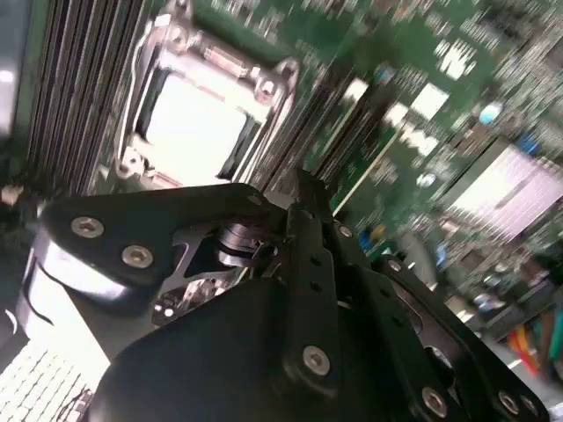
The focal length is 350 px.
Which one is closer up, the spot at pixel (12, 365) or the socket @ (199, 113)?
The socket @ (199, 113)
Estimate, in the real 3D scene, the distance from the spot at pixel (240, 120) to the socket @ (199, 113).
About 2.1 cm
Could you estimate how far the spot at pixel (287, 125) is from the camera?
About 17.9 cm
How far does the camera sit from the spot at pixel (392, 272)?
About 11.9 cm
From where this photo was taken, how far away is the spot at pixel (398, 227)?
About 20.7 cm
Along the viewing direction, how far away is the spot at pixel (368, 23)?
About 15.4 cm
